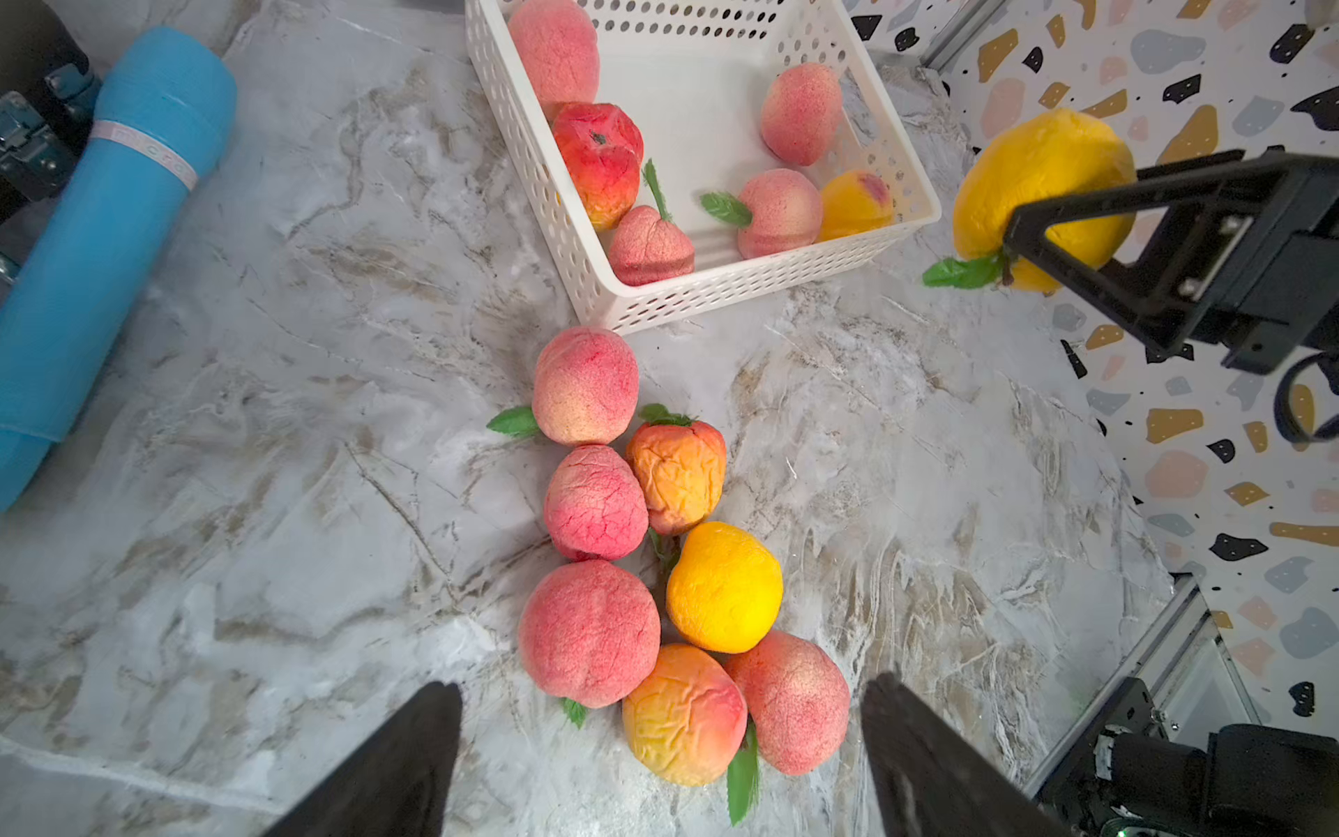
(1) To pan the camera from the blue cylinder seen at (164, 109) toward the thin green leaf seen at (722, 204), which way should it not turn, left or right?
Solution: Left
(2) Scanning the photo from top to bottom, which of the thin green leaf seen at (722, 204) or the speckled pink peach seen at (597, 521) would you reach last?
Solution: The speckled pink peach
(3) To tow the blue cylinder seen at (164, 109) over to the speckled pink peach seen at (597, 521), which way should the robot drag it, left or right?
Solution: Right
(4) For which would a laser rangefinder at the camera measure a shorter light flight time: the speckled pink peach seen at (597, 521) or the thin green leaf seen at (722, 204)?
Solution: The speckled pink peach
